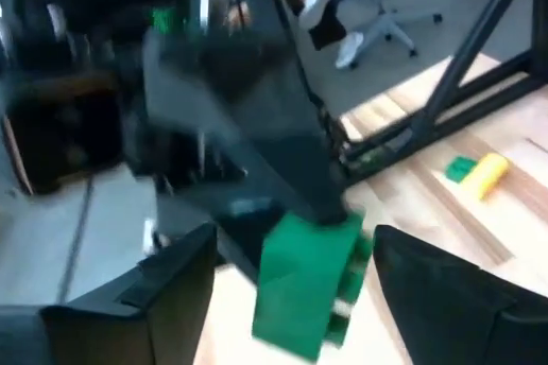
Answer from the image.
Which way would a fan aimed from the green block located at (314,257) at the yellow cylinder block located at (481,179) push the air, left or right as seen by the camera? right
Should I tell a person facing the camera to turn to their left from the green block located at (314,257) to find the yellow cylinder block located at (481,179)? yes
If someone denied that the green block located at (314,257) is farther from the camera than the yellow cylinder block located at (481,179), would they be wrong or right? right
